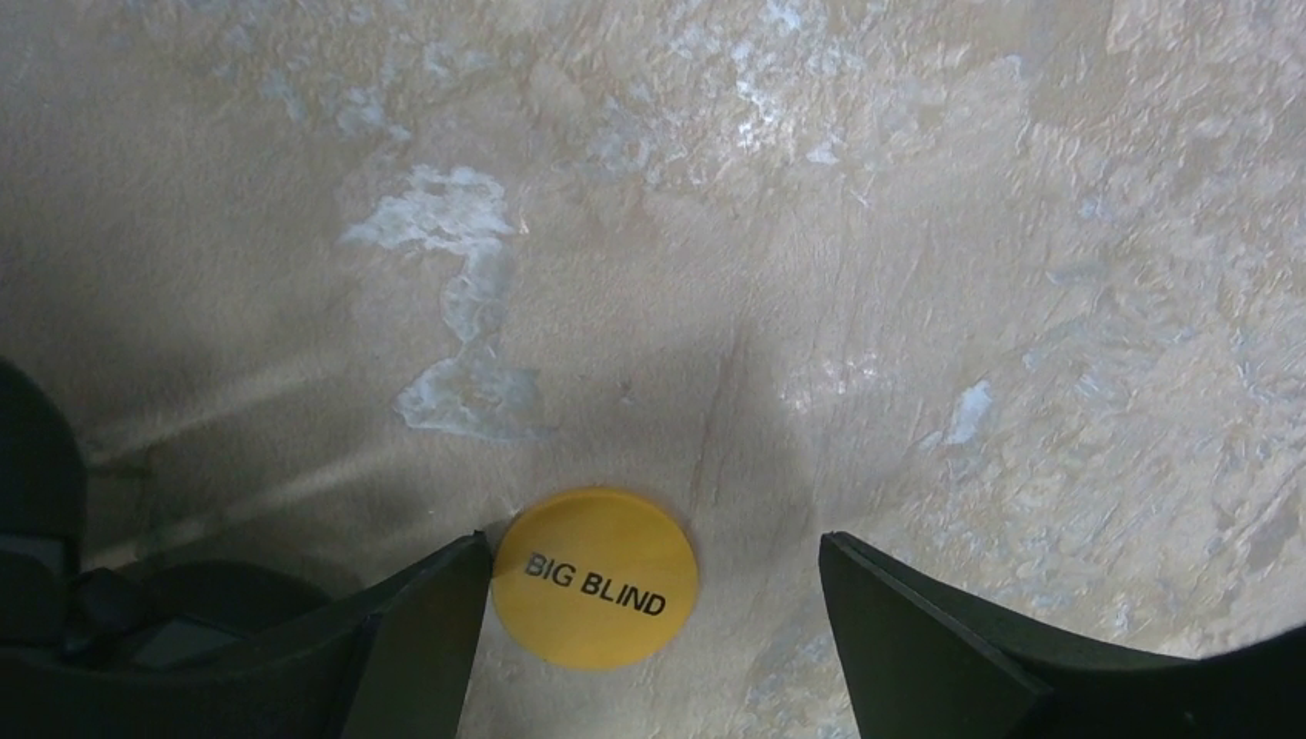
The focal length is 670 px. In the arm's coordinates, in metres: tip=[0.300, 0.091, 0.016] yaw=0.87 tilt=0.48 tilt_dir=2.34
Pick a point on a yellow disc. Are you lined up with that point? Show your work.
Yellow disc: pixel (596, 568)
Where the gripper would land: (652, 522)
Error right in the picture ≈ -0.014 m
Error up in the picture ≈ -0.012 m
Picture right, in the arm's axes = (cos(yaw), sin(yaw)) = (cos(0.87), sin(0.87)) = (0.645, 0.764)
Picture up, in the arm's axes = (-sin(yaw), cos(yaw)) = (-0.764, 0.645)
Move = error right × picture right + error up × picture up = -0.014 × (0.645, 0.764) + (-0.012) × (-0.764, 0.645) = (0.000, -0.018) m
Target = tip + move = (0.300, 0.091) + (0.000, -0.018) = (0.300, 0.073) m
Distance to move = √(0.000² + (-0.018)²) = 0.018 m
Lined up (within 0.02 m)? 0.018 < 0.02, so yes
